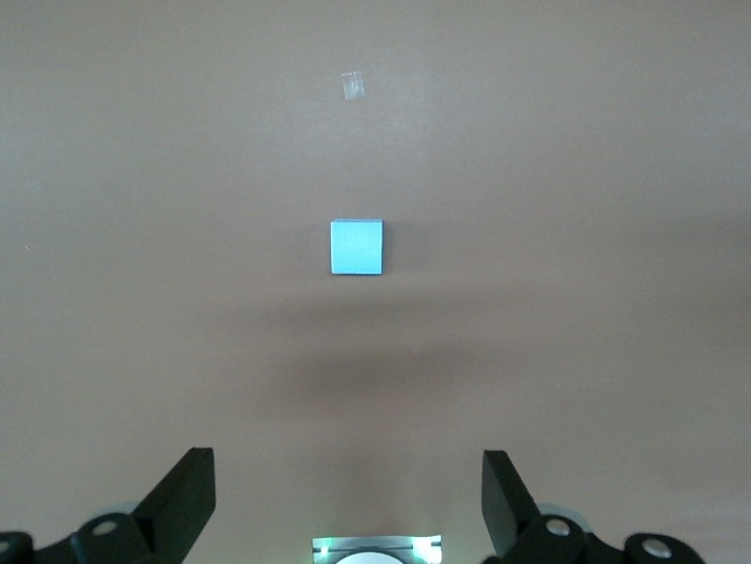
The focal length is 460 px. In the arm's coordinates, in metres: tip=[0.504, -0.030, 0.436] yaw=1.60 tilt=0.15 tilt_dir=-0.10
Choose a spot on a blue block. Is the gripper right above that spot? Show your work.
Blue block: at (356, 237)
Where the gripper would land: (376, 262)
Gap right in the picture ≈ -0.023 m
Gap up in the picture ≈ 0.030 m
Picture right, in the arm's axes = (cos(yaw), sin(yaw)) = (cos(1.60), sin(1.60)) = (-0.029, 1.000)
Picture up, in the arm's axes = (-sin(yaw), cos(yaw)) = (-1.000, -0.029)
Move = gap right × picture right + gap up × picture up = -0.023 × (-0.029, 1.000) + 0.030 × (-1.000, -0.029) = (-0.029, -0.024) m
New position = tip + move = (0.504, -0.030) + (-0.029, -0.024) = (0.475, -0.054) m
Distance to move = √((-0.029)² + (-0.024)²) = 0.038 m
Lined up (within 0.02 m)? 0.038 ≥ 0.02, so no
